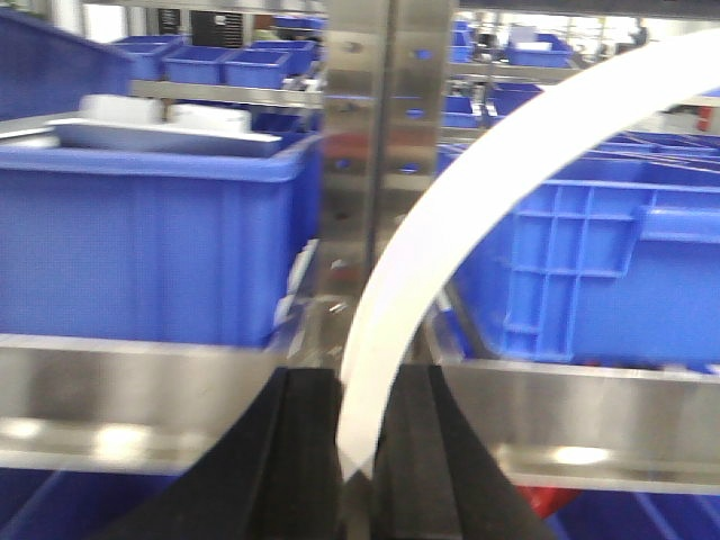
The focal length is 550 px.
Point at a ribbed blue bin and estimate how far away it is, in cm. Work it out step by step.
Pixel: (128, 246)
Edge pixels: (159, 154), (159, 340)
Size in pixels = 340 - 154 = 186 px
Actual size ≈ 15.1 cm
Depth = focal length × actual size / size in pixels = 550 × 15.1 / 186 = 44.7 cm
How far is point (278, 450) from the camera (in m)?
0.087
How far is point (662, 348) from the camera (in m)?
0.491
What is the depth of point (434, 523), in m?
0.069
